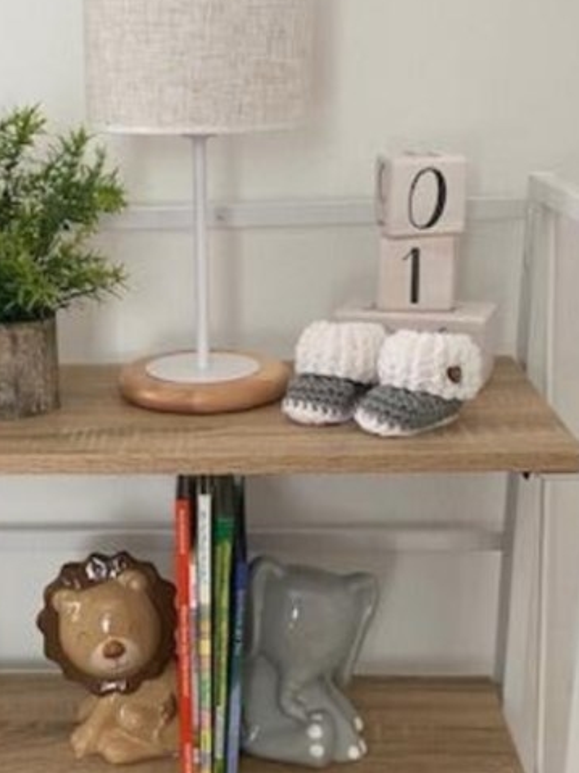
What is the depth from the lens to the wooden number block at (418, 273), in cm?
121.9
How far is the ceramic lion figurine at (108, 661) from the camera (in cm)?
130.2
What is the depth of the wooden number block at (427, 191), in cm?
118.7
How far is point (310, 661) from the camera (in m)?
1.299
